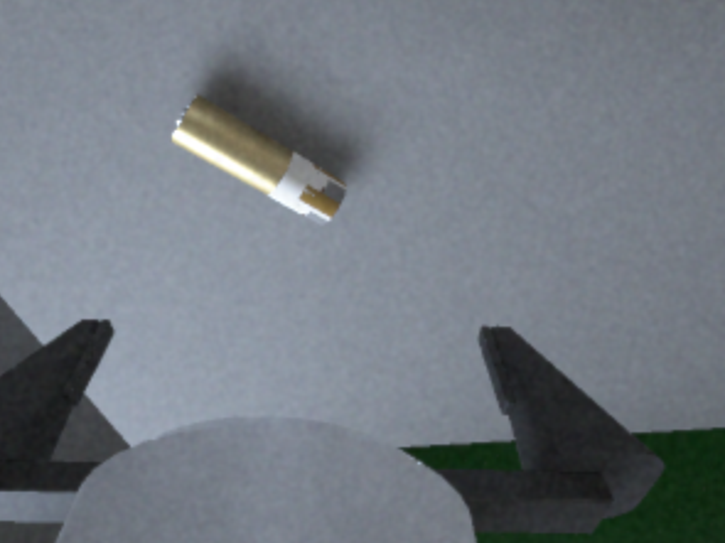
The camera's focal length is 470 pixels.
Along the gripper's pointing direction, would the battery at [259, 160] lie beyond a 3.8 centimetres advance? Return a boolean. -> True
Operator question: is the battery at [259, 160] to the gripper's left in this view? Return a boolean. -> True
